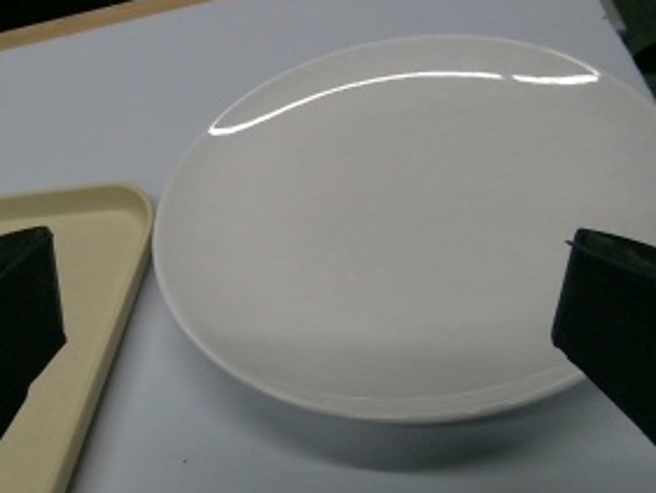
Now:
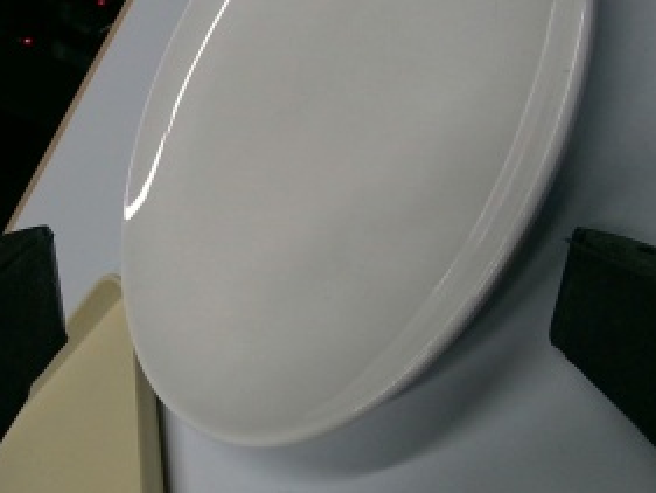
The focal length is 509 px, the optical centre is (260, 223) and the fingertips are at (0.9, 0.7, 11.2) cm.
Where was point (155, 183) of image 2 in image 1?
[252, 130]
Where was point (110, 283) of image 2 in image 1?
[129, 191]
